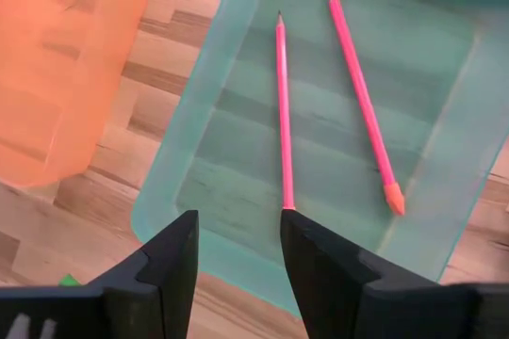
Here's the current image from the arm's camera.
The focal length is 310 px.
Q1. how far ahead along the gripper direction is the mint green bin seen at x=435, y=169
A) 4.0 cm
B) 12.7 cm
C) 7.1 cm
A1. B) 12.7 cm

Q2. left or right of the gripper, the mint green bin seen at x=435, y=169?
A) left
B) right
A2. B) right

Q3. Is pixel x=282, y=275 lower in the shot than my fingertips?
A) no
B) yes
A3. B) yes

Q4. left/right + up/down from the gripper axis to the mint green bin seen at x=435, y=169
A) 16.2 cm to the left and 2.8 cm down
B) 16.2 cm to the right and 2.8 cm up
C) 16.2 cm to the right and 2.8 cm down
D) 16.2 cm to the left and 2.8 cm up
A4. C) 16.2 cm to the right and 2.8 cm down

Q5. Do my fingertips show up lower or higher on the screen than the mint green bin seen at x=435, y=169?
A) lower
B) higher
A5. A) lower

